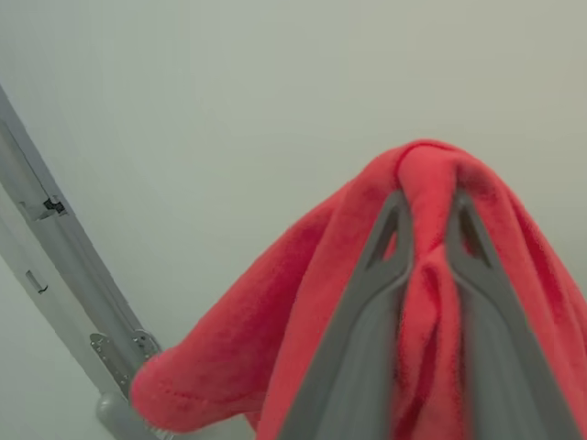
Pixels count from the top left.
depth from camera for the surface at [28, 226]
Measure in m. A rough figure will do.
0.67 m
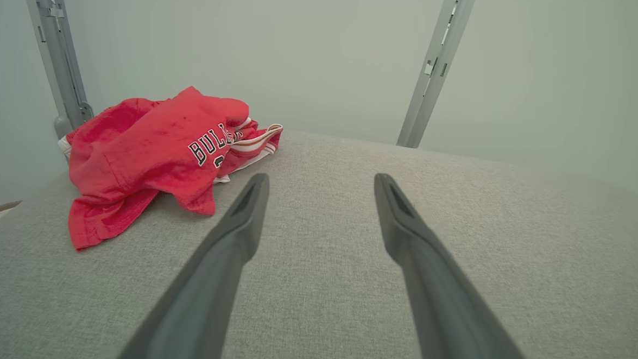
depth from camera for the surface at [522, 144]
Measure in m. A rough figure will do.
0.83 m
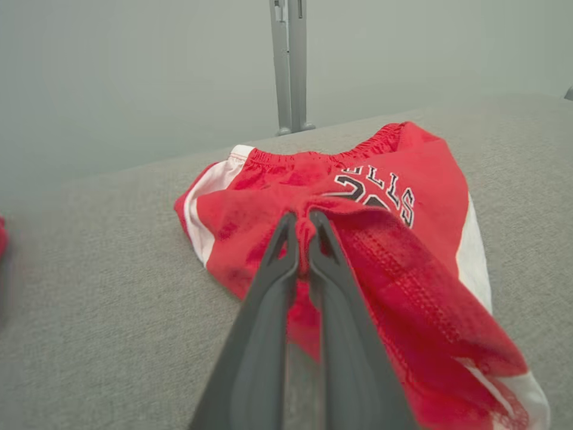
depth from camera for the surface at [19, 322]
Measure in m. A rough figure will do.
0.19 m
